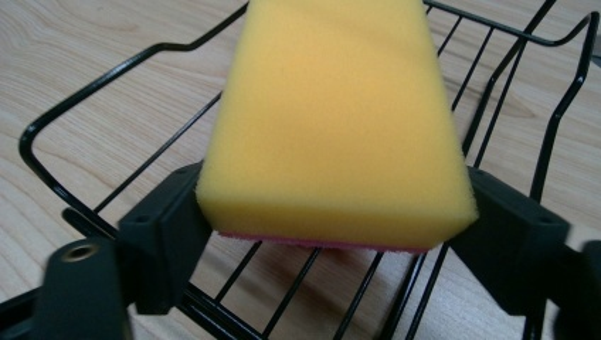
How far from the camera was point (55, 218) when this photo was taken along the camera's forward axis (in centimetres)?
13.9

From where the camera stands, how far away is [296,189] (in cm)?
7.0

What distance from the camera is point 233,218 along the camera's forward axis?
7.5 centimetres

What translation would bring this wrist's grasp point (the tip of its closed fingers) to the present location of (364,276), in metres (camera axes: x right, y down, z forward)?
(0.016, 0.034, 0.004)

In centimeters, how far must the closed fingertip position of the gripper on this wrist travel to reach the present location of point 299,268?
4.0

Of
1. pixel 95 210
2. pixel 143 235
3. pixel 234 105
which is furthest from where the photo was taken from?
pixel 95 210

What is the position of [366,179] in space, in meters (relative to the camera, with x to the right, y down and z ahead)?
(0.015, 0.002, 0.072)

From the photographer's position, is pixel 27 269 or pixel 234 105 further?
pixel 27 269

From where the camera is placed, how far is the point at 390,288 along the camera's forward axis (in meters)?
0.125

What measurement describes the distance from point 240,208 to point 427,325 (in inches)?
3.70

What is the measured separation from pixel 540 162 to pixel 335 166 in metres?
0.081

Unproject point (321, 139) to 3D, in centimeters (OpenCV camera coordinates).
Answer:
(0.5, -0.7, 7.7)

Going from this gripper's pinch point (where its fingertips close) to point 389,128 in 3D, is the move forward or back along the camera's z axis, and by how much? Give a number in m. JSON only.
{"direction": "back", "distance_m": 0.033}

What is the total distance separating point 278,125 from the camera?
7.8 cm

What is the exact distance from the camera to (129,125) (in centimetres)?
16.8

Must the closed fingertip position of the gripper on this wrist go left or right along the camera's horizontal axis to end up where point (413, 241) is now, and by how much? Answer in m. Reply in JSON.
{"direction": "right", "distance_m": 0.019}

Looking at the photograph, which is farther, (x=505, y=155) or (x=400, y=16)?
(x=505, y=155)

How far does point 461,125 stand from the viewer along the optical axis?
0.173 meters

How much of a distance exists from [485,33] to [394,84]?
18.7cm

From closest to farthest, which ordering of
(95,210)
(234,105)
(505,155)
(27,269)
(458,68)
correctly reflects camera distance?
1. (234,105)
2. (95,210)
3. (27,269)
4. (505,155)
5. (458,68)

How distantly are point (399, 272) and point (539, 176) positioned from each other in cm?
6.2

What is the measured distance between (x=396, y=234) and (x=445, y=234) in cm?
1.2

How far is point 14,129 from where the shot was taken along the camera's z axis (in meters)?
0.166

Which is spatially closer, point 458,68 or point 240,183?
point 240,183

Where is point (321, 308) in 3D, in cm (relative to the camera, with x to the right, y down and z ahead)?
(0.8, 5.5, 12.1)

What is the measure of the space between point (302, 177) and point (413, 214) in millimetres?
26

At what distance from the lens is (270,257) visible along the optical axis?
13.1cm
